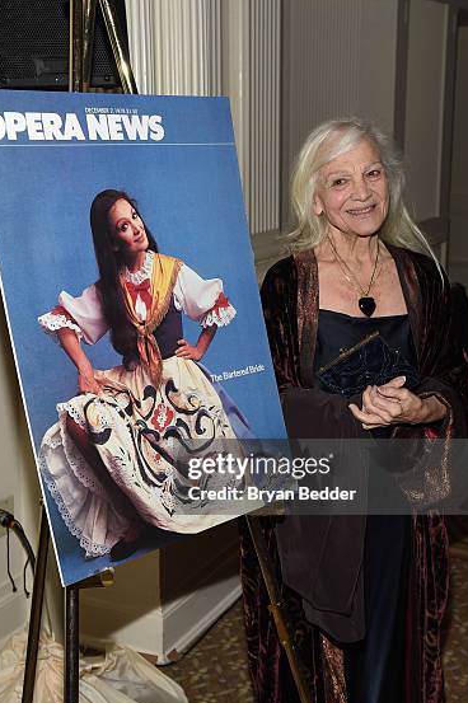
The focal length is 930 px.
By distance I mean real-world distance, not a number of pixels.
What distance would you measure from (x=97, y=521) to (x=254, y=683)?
2.87 ft

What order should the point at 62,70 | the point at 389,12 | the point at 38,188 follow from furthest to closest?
the point at 389,12, the point at 62,70, the point at 38,188

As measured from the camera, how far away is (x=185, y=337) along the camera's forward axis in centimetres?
174

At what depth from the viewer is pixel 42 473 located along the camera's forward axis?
4.97ft

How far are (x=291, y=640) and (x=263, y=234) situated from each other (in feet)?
5.72

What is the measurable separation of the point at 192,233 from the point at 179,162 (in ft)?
0.46

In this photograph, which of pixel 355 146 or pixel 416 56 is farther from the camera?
pixel 416 56

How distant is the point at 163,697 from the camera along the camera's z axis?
8.58 ft

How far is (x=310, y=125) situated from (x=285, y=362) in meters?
2.97

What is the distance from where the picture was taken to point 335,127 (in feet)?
6.74

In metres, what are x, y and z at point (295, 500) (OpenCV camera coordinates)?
(0.14, 0.33, 2.06)

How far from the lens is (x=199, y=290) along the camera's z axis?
1788 mm

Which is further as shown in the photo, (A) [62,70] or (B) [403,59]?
(B) [403,59]

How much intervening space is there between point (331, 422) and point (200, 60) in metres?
1.24

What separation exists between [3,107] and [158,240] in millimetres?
373

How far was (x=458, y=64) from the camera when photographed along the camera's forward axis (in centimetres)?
768

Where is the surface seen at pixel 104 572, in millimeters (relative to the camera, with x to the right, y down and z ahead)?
(-222, 381, 1598)

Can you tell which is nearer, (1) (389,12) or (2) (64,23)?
(2) (64,23)

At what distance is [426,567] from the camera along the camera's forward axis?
212 centimetres

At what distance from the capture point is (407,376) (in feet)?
6.85

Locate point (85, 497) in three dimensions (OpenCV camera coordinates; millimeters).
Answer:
(-250, 246, 1561)

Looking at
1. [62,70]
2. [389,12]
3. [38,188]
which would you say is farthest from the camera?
[389,12]

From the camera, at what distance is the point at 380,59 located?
4.47 m
